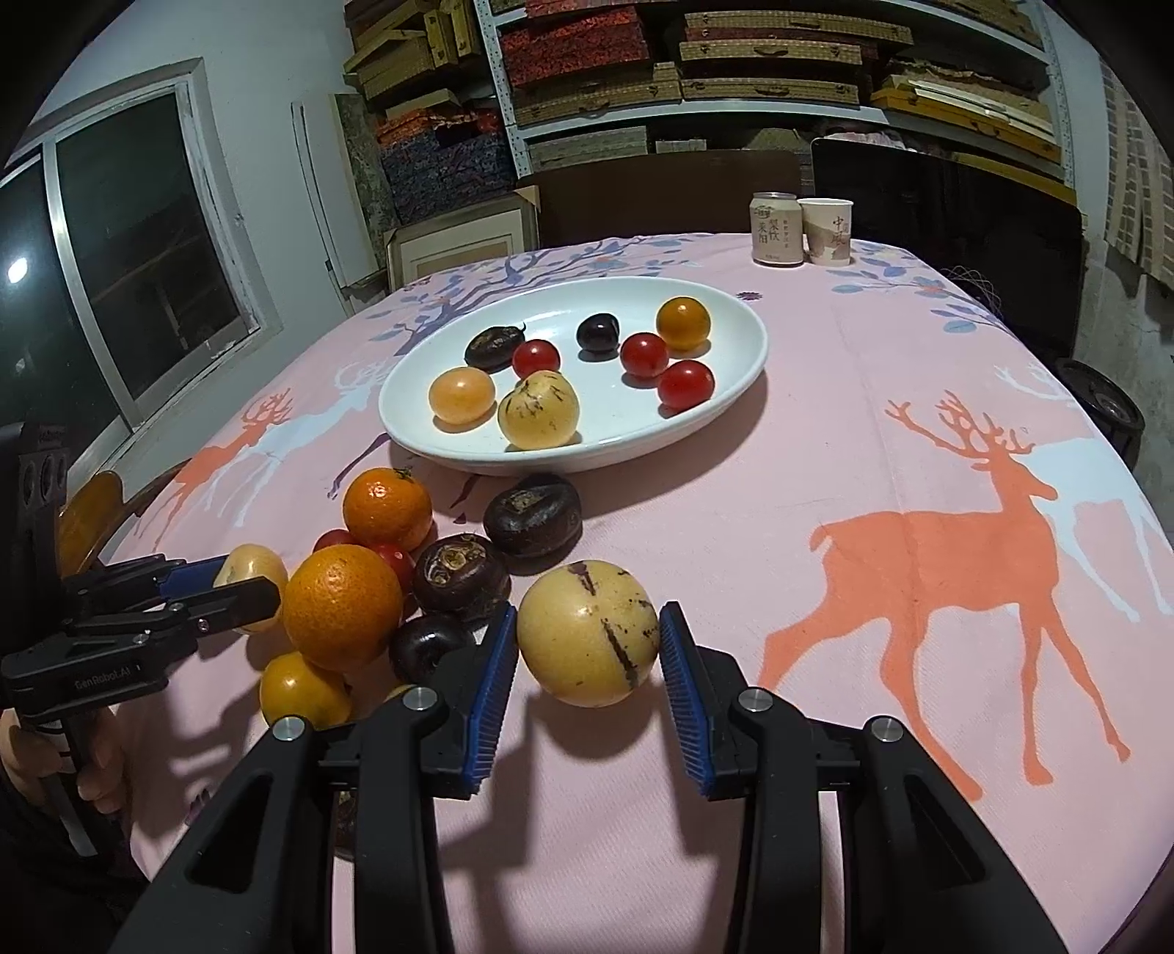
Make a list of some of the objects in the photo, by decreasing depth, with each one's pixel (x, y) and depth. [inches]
patterned storage box: [428, 177], 52.5 in
patterned storage box: [630, 141], 42.5 in
beige can: [776, 218], 16.4 in
white paper cup: [826, 221], 16.0 in
red cherry tomato: [530, 357], 11.1 in
red cherry tomato: [643, 355], 10.3 in
white plate: [619, 422], 9.8 in
red cherry tomato: [687, 384], 8.9 in
red cherry tomato: [334, 536], 7.6 in
orange fruit: [381, 505], 7.4 in
red cherry tomato: [398, 560], 7.0 in
orange fruit: [290, 685], 4.9 in
orange fruit: [342, 605], 4.9 in

